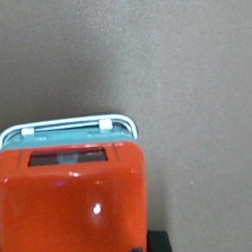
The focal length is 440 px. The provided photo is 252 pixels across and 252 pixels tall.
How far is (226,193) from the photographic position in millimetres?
190

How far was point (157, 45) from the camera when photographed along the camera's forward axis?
0.570 feet

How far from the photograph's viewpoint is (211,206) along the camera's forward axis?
0.623 feet

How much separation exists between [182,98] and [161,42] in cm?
2.4

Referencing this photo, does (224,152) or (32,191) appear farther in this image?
(224,152)

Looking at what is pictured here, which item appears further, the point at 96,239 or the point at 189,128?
the point at 189,128

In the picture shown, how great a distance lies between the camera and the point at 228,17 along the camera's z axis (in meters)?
0.18

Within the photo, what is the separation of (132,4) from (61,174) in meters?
0.08

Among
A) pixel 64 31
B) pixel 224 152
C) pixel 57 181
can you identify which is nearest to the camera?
pixel 57 181

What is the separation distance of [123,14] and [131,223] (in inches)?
3.25

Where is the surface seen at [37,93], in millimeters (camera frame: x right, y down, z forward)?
(-34, -13, 169)

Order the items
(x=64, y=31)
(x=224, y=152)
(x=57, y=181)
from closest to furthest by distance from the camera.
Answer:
(x=57, y=181), (x=64, y=31), (x=224, y=152)

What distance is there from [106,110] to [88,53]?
0.93 inches

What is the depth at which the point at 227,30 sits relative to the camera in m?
0.18

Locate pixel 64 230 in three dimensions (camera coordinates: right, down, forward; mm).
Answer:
(-17, 29, 125)

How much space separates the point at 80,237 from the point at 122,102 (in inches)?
2.57

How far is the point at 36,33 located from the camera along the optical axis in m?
0.17

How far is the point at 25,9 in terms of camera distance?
0.533 ft

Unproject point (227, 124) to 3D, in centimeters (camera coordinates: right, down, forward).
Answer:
(4.2, -0.1, 18.5)

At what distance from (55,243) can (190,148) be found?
0.257 feet

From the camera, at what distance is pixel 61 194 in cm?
12.4

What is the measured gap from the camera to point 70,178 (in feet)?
0.40
